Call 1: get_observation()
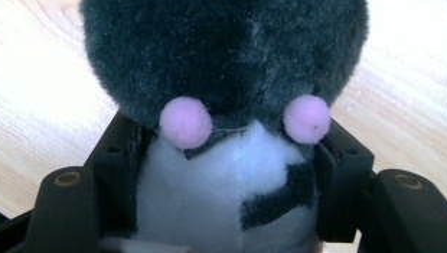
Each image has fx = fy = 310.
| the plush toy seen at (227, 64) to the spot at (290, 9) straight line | 1.7 cm |
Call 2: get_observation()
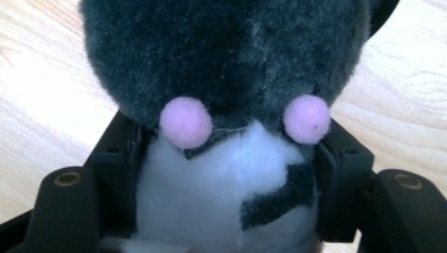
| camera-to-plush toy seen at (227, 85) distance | 6.8 cm |
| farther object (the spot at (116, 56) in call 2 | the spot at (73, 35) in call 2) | the spot at (73, 35) in call 2 |
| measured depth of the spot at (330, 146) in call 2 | 8.1 cm |
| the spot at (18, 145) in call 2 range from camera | 25.4 cm |
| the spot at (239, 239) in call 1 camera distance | 7.1 cm |
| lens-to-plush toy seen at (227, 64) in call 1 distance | 6.6 cm |
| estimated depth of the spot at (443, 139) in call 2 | 25.2 cm |
